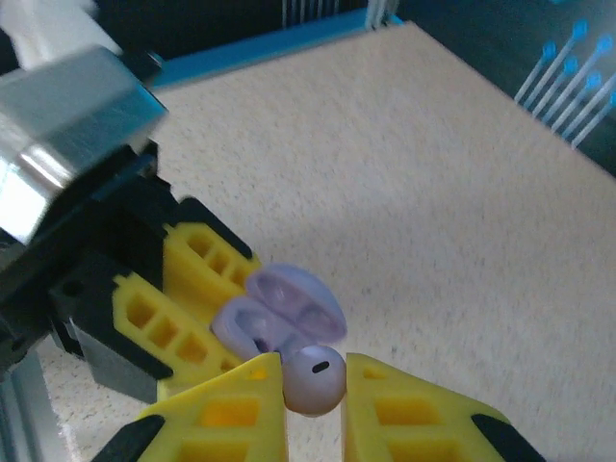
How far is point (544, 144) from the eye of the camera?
54.6 centimetres

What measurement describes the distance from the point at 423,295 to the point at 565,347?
0.494 ft

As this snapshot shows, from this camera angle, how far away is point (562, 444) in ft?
1.081

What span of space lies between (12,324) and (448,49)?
2.407 ft

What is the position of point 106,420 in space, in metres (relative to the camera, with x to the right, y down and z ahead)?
(-0.168, 0.153, 0.308)

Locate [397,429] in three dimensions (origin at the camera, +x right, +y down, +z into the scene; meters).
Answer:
(0.014, 0.031, 0.059)

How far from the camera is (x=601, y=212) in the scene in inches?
19.05

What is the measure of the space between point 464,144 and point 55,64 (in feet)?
1.747

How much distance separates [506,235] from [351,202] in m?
0.190

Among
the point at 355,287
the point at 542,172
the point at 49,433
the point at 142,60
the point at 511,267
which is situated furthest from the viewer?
the point at 542,172

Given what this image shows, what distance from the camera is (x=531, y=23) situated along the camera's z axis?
0.532 m

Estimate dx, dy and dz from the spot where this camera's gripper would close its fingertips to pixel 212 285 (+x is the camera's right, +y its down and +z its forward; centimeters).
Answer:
(-4.1, -1.4, 6.0)

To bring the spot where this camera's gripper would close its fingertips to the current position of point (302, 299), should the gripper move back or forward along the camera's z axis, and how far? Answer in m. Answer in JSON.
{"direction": "forward", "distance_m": 0.060}

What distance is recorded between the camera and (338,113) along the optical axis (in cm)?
54.2

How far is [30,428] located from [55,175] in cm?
33.5

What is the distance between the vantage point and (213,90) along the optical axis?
21.41 inches

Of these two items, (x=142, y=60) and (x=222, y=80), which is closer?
(x=142, y=60)

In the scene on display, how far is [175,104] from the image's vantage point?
52.2 cm

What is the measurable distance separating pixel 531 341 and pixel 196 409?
405 millimetres

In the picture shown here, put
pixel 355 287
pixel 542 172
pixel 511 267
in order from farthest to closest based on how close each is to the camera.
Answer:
pixel 542 172
pixel 511 267
pixel 355 287

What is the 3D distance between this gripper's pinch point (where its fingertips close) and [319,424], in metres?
0.262

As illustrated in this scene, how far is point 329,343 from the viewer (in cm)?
15.7

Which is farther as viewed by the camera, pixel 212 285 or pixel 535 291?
pixel 535 291

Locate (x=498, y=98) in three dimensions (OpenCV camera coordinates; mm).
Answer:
(302, -218, 597)

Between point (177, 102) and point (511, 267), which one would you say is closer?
point (511, 267)

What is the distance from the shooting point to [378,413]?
2.72 inches

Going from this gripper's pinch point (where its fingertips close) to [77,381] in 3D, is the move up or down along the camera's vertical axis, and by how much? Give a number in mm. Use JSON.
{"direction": "down", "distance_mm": 92}
